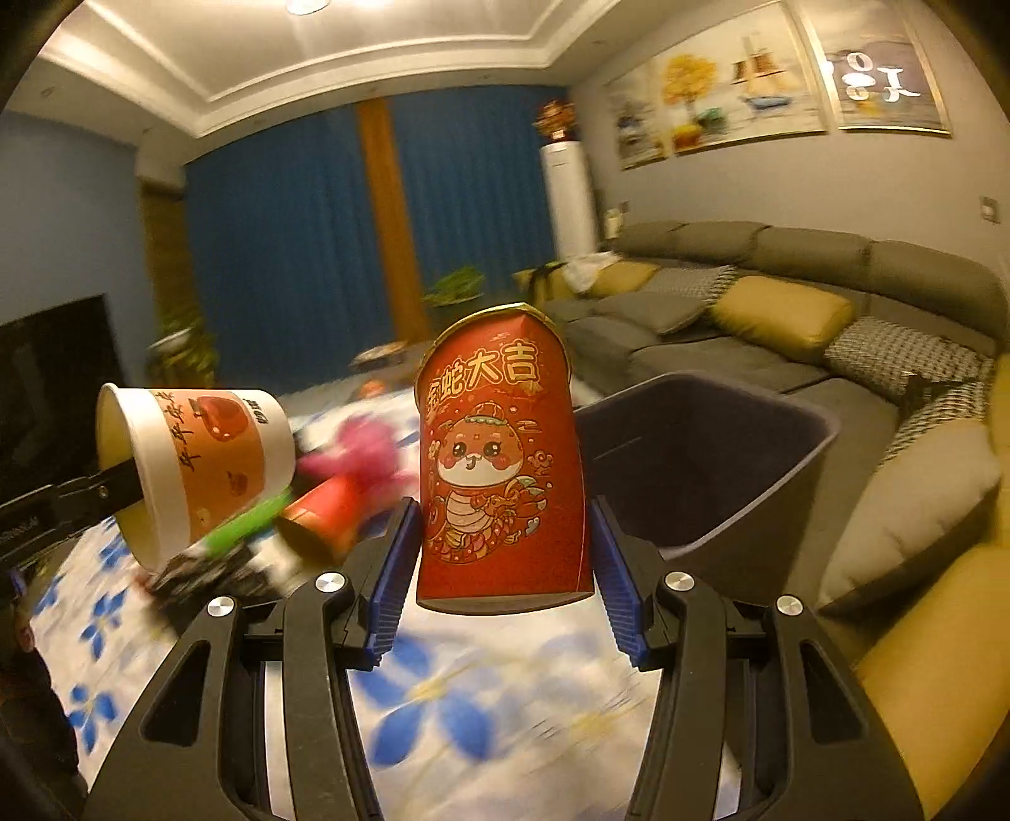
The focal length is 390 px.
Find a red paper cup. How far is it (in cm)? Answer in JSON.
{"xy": [503, 494], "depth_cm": 9.4}
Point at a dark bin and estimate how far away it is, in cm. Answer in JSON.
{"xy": [702, 466], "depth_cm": 42.6}
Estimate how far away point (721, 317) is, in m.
1.536
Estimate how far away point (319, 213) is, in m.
2.704
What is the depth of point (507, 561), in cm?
8.8
